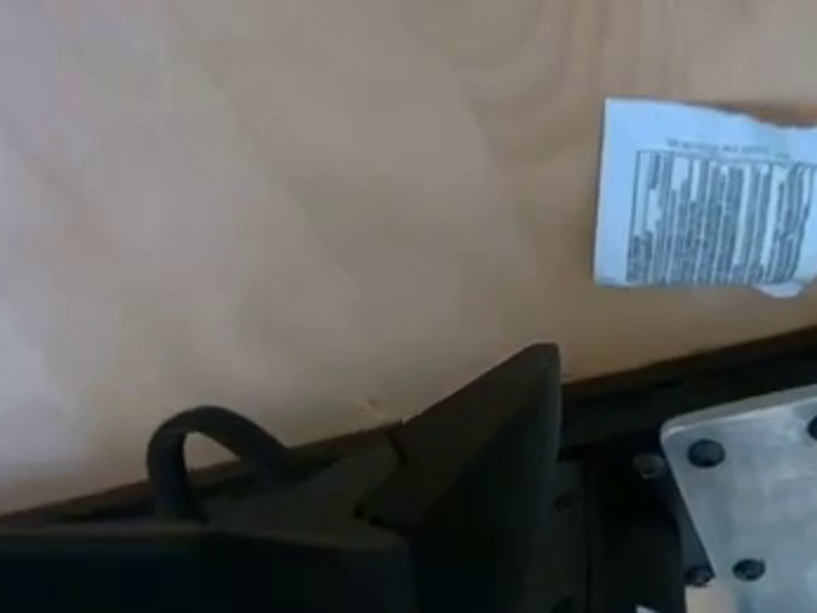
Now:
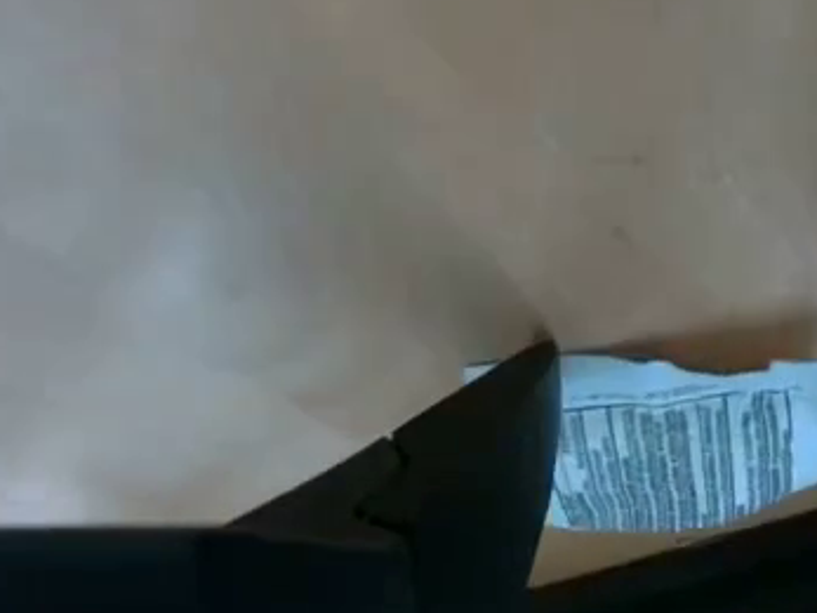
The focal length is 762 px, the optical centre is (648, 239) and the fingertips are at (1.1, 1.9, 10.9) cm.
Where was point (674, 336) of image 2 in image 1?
[752, 99]
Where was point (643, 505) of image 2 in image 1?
[692, 255]
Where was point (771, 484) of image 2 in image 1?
[785, 253]
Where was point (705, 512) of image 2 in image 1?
[736, 265]
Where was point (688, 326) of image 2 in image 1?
[761, 96]
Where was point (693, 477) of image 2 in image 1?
[737, 228]
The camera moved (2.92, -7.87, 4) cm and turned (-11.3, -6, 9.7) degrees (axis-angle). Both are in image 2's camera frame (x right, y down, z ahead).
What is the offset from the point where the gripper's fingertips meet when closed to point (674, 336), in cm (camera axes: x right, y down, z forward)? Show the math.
Same point in image 1: (752, 99)
Lens distortion: small
Without the rotation = (752, 99) rotated by (11.3, 6, -9.7) degrees = (803, -93)
Parallax in y = -93 - 336 = -429 px
Pixels from centre = -93 - 239 = -332 px
Depth = (focal length × move down - pixels from centre × move ahead) / parallax = (762 × (-7.87) - (-332) × 4) / (-429) = (-5996.94 - (-1328)) / (-429) = -4668.94 / (-429) = 10.9 cm
Right of the camera = (x - centre x) × depth / focal length = (674 - 648) × 10.9 / 762 = 0.4 cm
Down from the camera = (y - centre y) × depth / focal length = (336 - 239) × 10.9 / 762 = 1.4 cm
From the fingertips = (right, down, depth) - fingertips = (0.4, 1.4, 10.9) - (1.1, 1.9, 10.9) = (-0.7, -0.5, 0.0) cm
Between the fingers? yes
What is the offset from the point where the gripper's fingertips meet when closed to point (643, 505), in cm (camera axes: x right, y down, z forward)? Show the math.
Same point in image 1: (692, 255)
Lens distortion: small
Without the rotation = (692, 255) rotated by (11.3, 6, -9.7) degrees = (763, 88)
Parallax in y = 88 - 505 = -417 px
Pixels from centre = 88 - 239 = -151 px
Depth = (focal length × move down - pixels from centre × move ahead) / parallax = (762 × (-7.87) - (-151) × 4) / (-417) = (-5996.94 - (-604)) / (-417) = -5392.94 / (-417) = 12.9 cm
Right of the camera = (x - centre x) × depth / focal length = (643 - 648) × 12.9 / 762 = -0.1 cm
Down from the camera = (y - centre y) × depth / focal length = (505 - 239) × 12.9 / 762 = 4.5 cm
From the fingertips = (right, down, depth) - fingertips = (-0.1, 4.5, 12.9) - (1.1, 1.9, 10.9) = (-1.2, 2.6, 2.0) cm
Between the fingers? no
